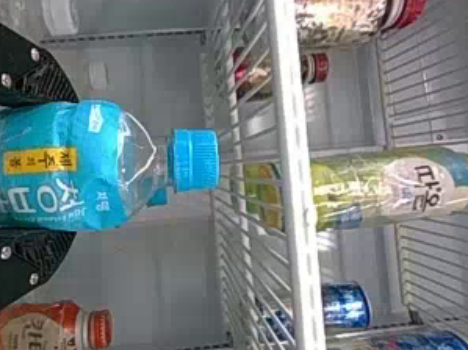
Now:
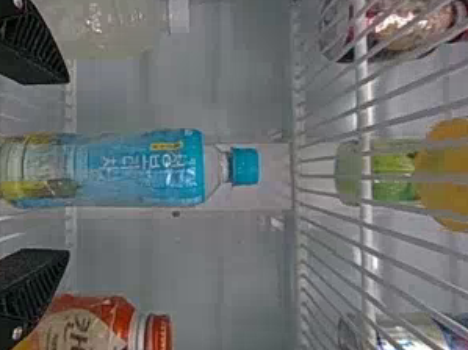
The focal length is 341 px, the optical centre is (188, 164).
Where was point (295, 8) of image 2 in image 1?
[202, 51]
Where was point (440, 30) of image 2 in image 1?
hidden
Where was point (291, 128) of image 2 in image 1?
hidden
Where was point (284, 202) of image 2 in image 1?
[204, 209]
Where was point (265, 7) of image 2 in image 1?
[179, 49]
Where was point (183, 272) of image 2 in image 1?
[127, 274]
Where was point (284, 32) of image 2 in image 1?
[196, 69]
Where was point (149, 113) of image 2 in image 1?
hidden
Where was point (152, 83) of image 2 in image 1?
hidden
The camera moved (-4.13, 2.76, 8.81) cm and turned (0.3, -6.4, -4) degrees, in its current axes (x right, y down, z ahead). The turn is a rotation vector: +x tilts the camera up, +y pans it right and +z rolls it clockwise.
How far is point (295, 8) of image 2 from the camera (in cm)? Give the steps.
In image 1: (202, 51)
Lens distortion: small
With the camera's turn undone = (202, 51) rotated by (-0.3, 6.4, 4) degrees = (248, 54)
Disparity in x = 248 - 295 = -47 px
Pixels from centre = 248 - 188 = 60 px
Depth = (focal length · move right - pixels from centre · move ahead) / disparity = (341 · (-4.13) - 60 · 8.81) / (-47) = (-1408.33 - 528.6) / (-47) = -1936.93 / (-47) = 41.2 cm
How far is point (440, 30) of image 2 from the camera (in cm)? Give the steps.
In image 1: hidden, so can't triangulate
Estimated depth ≈ 28.8 cm
